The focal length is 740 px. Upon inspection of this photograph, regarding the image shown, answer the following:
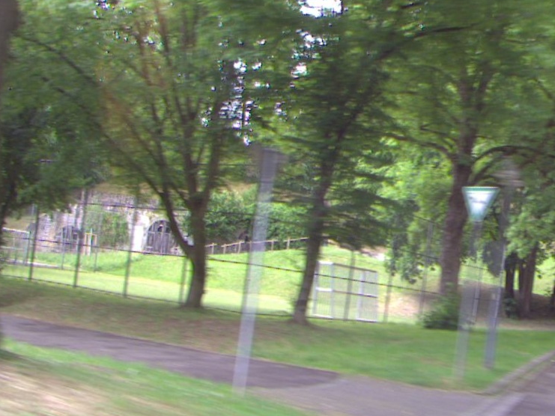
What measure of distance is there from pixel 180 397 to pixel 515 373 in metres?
7.71

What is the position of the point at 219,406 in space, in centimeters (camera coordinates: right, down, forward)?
(-58, 193, 744)

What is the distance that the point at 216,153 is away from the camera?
20291mm

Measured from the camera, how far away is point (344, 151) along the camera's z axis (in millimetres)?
17463

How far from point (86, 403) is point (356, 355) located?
7.78m

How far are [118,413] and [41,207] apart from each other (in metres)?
21.3

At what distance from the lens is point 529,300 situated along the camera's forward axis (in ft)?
140

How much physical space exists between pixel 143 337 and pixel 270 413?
8.09 meters

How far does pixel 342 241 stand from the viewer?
18714 mm

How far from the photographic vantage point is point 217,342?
588 inches

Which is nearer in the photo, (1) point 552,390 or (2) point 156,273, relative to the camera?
(1) point 552,390

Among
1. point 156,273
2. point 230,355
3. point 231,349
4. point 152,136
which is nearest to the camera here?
point 230,355

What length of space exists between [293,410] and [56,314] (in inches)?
441

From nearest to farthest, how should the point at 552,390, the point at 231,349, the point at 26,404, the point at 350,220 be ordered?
the point at 26,404 → the point at 552,390 → the point at 231,349 → the point at 350,220

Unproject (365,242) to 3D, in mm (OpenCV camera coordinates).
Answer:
(2351, 862, 19603)

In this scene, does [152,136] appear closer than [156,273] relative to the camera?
Yes

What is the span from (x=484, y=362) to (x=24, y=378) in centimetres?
964

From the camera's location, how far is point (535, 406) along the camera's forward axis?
32.7 ft

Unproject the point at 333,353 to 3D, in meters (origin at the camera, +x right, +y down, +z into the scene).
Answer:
(1.05, 2.59, 13.59)

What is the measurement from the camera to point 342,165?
1770 centimetres

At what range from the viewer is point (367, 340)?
16.0m

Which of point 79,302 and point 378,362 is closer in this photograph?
point 378,362

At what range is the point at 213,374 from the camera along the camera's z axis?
35.0 ft
